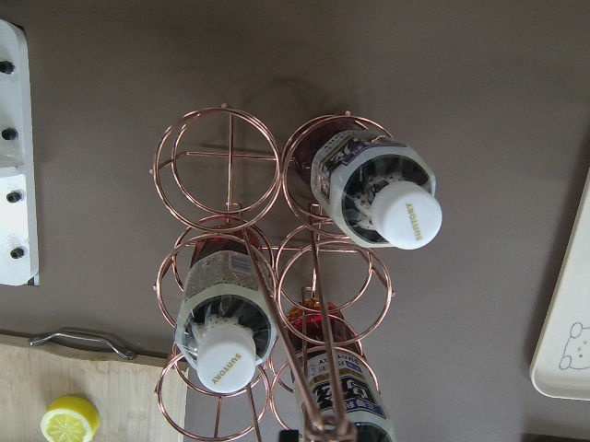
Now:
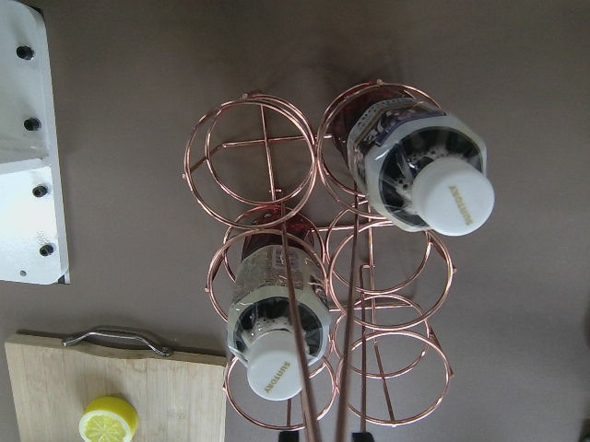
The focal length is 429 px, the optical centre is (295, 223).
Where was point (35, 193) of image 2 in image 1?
[9, 199]
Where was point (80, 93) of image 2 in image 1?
[57, 106]
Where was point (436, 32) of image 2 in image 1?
[391, 69]
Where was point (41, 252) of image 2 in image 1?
[12, 255]
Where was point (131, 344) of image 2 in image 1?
[95, 346]
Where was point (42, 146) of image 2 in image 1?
[18, 155]
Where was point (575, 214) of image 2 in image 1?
[516, 241]
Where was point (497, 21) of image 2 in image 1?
[446, 63]
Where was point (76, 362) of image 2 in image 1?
[41, 361]
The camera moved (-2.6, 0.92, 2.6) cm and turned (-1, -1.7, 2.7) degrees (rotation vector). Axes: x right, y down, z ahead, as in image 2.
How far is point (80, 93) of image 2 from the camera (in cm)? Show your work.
In image 1: (57, 106)
Lens distortion: small
Without the rotation = (57, 106) rotated by (1, 1.7, -2.7) degrees = (67, 111)
Disparity in y = 111 - 93 = 18 px
Pixels from centre = 111 - 223 = -112 px
Depth = (focal length · move down - pixels from centre · move ahead) / disparity = (429 · 0.92 - (-112) · 2.6) / 18 = (394.68 - (-291.2)) / 18 = 685.88 / 18 = 38.1 cm
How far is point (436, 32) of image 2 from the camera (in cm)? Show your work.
In image 1: (391, 69)
Lens distortion: small
Without the rotation = (391, 69) rotated by (1, 1.7, -2.7) degrees = (397, 55)
Disparity in x = 397 - 436 = -39 px
Pixels from centre = 397 - 295 = 102 px
Depth = (focal length · move right - pixels from centre · move ahead) / disparity = (429 · (-2.6) - 102 · 2.6) / (-39) = (-1115.4 - 265.2) / (-39) = -1380.6 / (-39) = 35.4 cm
